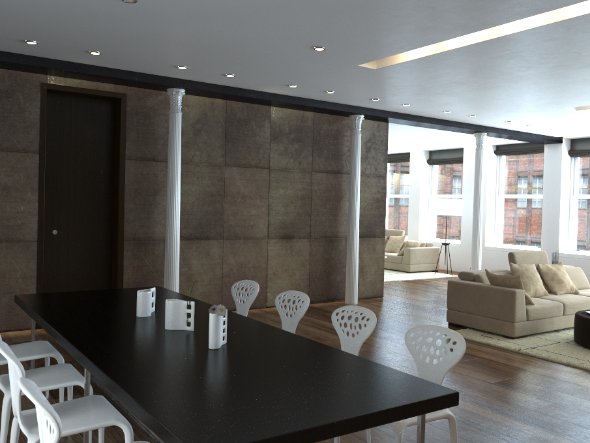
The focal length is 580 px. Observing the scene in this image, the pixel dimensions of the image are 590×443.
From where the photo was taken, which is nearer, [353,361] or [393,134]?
[353,361]

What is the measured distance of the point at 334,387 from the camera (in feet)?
8.04

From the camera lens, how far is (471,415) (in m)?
4.23

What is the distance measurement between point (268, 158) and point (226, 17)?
370cm

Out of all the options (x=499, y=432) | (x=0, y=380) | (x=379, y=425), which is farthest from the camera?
(x=499, y=432)

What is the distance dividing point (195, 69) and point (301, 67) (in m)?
1.21

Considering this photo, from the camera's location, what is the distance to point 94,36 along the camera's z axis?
17.4 ft

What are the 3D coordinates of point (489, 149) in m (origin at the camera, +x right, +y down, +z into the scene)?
(4.45, -1.65, 13.19)

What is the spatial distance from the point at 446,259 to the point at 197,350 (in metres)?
11.9

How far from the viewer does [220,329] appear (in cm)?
306

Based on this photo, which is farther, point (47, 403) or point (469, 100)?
point (469, 100)

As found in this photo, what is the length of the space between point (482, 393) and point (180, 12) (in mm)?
3921

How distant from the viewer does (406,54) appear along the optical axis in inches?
233

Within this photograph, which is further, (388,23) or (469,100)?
(469,100)

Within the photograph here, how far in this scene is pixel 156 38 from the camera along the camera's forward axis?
5302 mm

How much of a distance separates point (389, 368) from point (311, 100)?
5904 mm

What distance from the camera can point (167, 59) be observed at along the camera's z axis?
6095 mm

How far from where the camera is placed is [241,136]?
26.3 feet

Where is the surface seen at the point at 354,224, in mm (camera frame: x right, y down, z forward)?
(918, 50, 8843)

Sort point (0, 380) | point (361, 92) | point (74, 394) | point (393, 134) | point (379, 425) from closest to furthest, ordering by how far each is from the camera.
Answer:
point (379, 425), point (0, 380), point (74, 394), point (361, 92), point (393, 134)

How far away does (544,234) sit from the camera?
39.4ft

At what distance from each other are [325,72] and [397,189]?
996cm

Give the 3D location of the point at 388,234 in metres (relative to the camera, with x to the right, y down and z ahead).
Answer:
(2.39, 0.33, 14.73)
